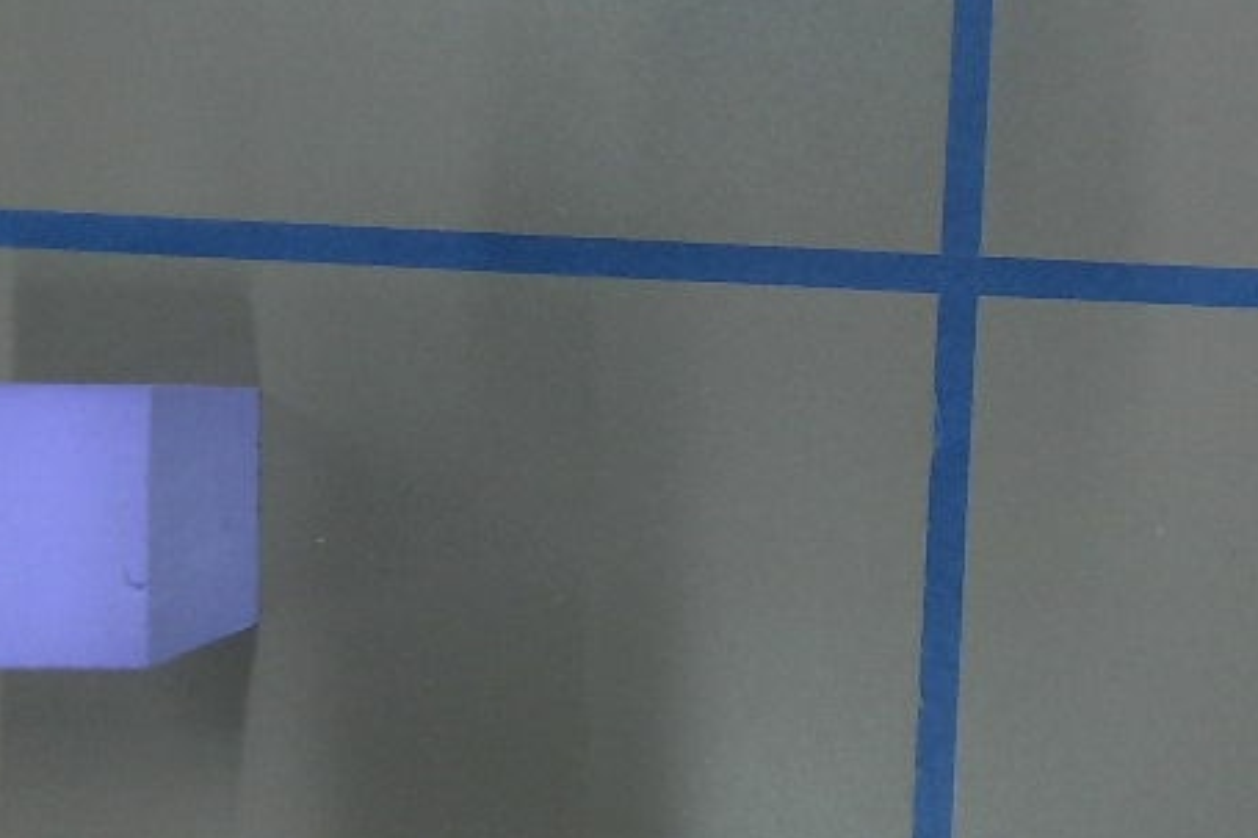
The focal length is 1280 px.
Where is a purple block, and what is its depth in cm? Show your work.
Position in the image: (59, 524)
Edge pixels: (63, 385), (63, 667)
Size in pixels = 667 − 385 = 282 px
Real size ≈ 6.1 cm
Depth = focal length × real size / size in pixels = 1280 × 6.1 / 282 = 27.7 cm
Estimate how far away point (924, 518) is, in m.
0.334
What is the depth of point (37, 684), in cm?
33.7
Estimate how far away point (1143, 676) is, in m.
0.332
